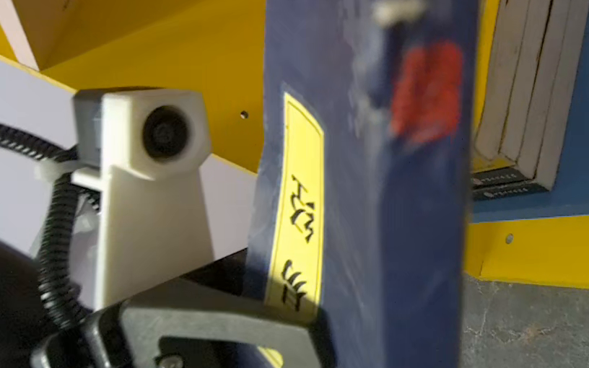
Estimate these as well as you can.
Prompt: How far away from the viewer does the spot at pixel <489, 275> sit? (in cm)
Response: about 44.3 cm

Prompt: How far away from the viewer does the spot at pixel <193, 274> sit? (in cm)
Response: about 21.3 cm

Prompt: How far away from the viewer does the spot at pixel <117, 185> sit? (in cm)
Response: about 20.4 cm

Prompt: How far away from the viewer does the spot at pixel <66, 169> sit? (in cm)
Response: about 22.4 cm

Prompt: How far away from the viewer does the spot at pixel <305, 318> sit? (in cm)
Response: about 15.9 cm

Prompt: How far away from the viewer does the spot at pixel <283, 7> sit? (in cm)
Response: about 15.1 cm

